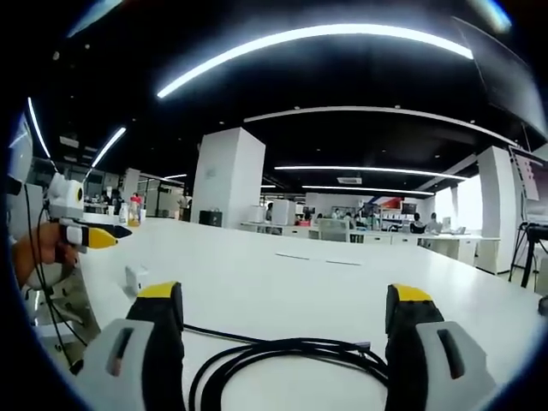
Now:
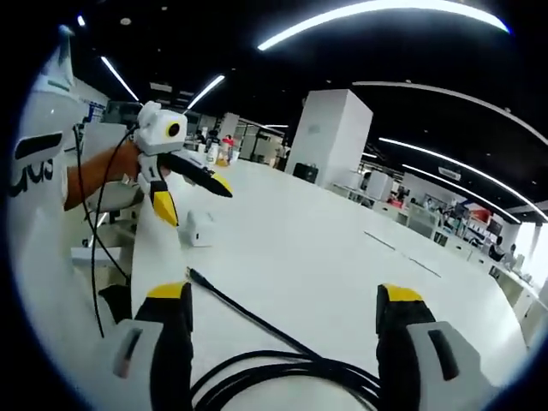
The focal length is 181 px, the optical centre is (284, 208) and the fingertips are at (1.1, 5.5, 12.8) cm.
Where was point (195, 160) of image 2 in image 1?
[108, 223]
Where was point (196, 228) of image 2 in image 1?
[137, 278]
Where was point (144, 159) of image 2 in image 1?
[66, 220]
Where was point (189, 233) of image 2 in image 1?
[131, 285]
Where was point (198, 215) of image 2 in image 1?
[134, 268]
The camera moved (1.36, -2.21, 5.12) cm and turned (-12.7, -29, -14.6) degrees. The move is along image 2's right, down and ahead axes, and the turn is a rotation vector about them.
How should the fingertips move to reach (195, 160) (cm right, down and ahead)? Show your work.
Match in image 1: (108, 223)
Lens distortion: too large to triangulate
Depth ≈ 28.1 cm
Right of the camera ≈ -15.4 cm
Down from the camera ≈ -8.4 cm
Offset = (right, down, depth) − fingertips = (-15.4, -8.4, 28.1) − (1.1, 5.5, 12.8) = (-16.5, -13.9, 15.3) cm
Between the fingers? no
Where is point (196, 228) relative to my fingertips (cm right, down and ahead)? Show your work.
Match in image 1: (137, 278)
Lens distortion: too large to triangulate
Depth ≈ 21.0 cm
Right of the camera ≈ -11.1 cm
Down from the camera ≈ 2.5 cm
Offset = (right, down, depth) − fingertips = (-11.1, 2.5, 21.0) − (1.1, 5.5, 12.8) = (-12.2, -3.0, 8.2) cm
Between the fingers? no
